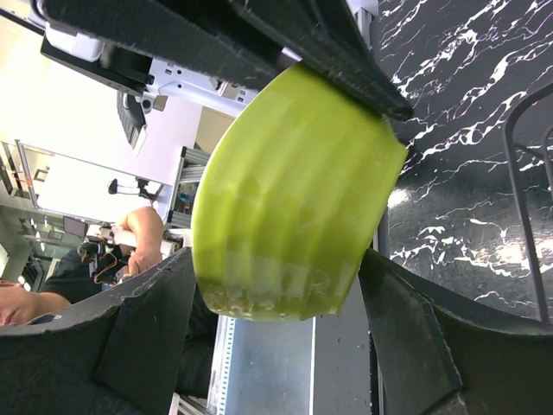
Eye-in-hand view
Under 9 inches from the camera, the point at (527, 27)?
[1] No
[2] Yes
[1]
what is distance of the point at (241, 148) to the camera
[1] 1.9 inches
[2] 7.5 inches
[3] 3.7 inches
[3]
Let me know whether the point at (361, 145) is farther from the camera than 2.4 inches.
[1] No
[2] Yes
[2]
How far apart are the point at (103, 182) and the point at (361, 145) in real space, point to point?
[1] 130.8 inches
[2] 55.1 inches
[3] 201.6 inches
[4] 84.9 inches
[1]
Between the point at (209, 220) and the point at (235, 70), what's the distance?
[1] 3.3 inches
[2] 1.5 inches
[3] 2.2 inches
[3]
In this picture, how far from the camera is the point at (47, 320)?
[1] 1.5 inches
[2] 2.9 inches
[2]
